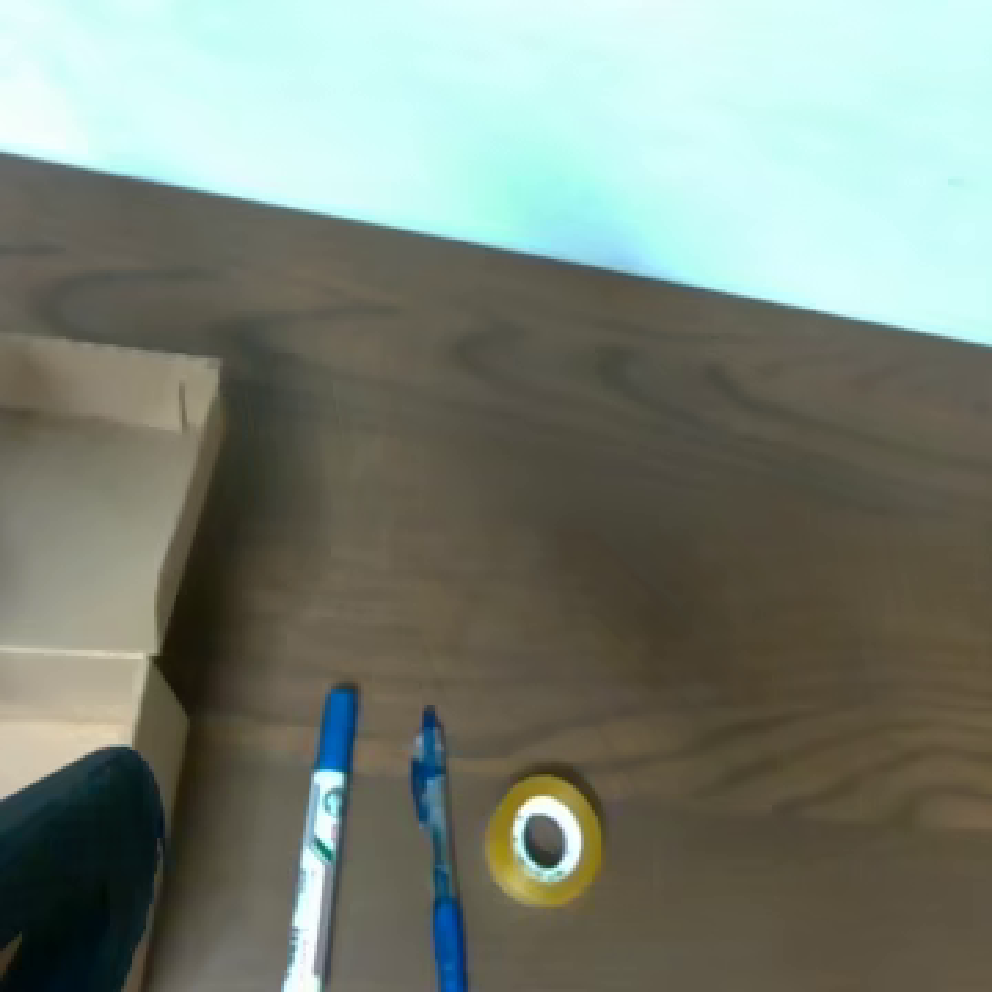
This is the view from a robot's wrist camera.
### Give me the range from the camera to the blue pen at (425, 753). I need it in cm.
44.2 cm.

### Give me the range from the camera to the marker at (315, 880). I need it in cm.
39.6 cm.

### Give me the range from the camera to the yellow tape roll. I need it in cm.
41.5 cm.

